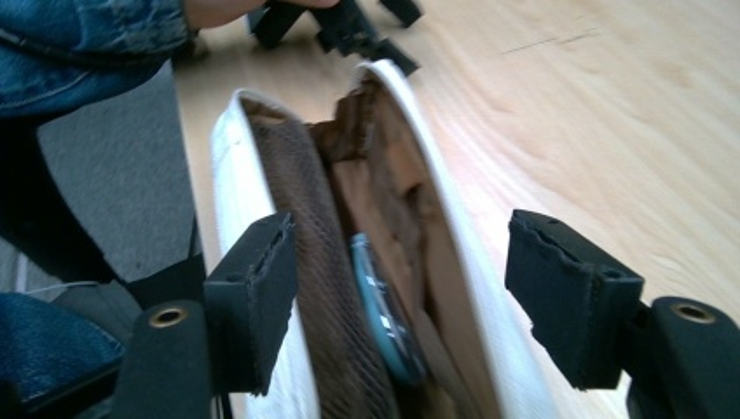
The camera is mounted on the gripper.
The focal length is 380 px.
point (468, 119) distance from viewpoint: 0.31 meters
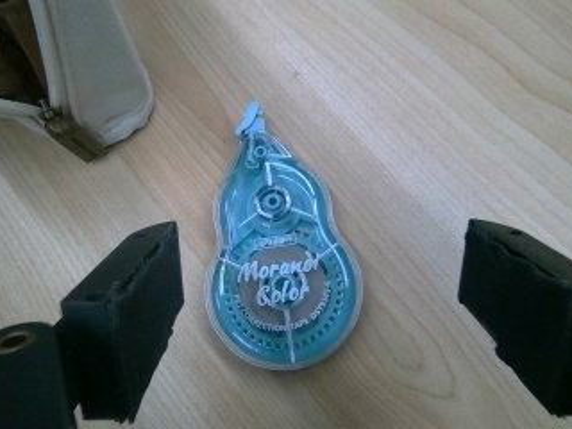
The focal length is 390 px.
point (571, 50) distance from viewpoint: 0.16 meters
